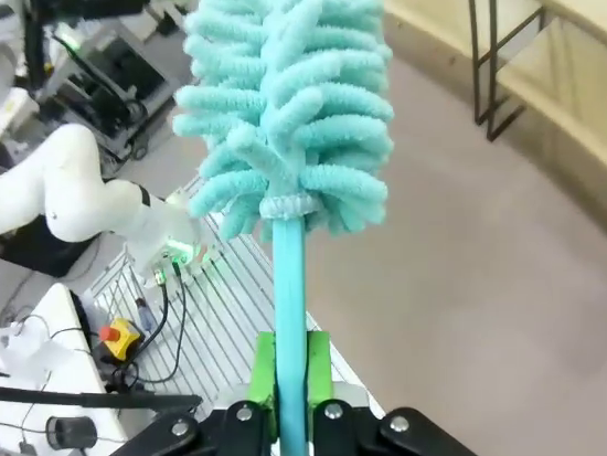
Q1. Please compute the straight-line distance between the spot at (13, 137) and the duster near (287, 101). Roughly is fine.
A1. around 238 cm

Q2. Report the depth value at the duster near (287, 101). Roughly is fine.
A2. around 12 cm

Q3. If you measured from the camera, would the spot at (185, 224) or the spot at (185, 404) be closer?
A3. the spot at (185, 404)

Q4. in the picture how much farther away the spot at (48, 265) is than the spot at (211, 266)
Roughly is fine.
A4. around 120 cm

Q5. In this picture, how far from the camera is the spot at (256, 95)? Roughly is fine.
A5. around 12 cm

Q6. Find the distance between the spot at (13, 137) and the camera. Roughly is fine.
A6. around 179 cm

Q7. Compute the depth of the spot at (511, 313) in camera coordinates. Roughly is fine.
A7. around 51 cm

